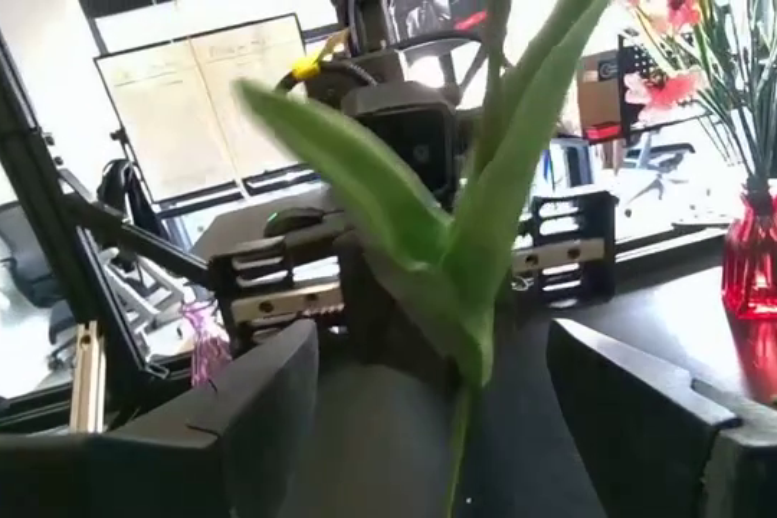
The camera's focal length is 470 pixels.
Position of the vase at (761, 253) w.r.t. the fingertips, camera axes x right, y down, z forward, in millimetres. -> (295, -25, 279)
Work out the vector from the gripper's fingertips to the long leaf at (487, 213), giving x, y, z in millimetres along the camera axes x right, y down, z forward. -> (14, -32, 19)
